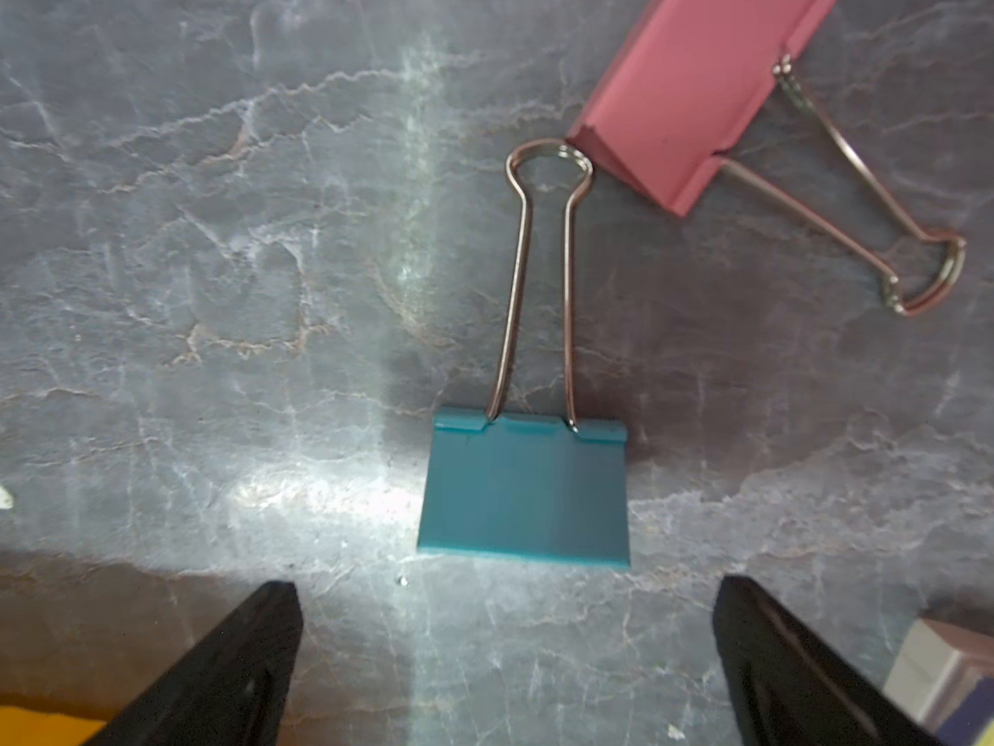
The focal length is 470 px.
**Question:** Does the pink binder clip at 738,8 appear somewhere other than right of the photo's centre?
**Answer:** no

**Question:** Suppose the frame gets spun around a half turn. Would the teal clip at 525,477 then be to the right or left of the pink binder clip at 738,8?
**Answer:** right

**Question:** With a dark bar growing down from the image's top, would the teal clip at 525,477 stay uncovered longer than the pink binder clip at 738,8?
**Answer:** yes

**Question:** Scanning the photo bottom row first and moving up, which gets encountered earlier, the teal clip at 525,477 or the pink binder clip at 738,8?
**Answer:** the teal clip

